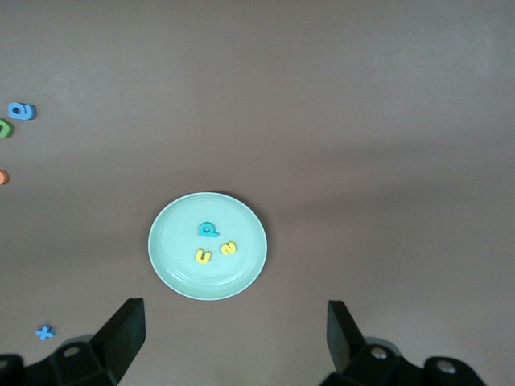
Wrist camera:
Can you estimate how wide the blue plate at pixel (206, 239) actually is, in millimetres?
=> 198 millimeters
What's the camera's distance to the blue plate at pixel (206, 239), in millimetres?
=> 541 millimeters
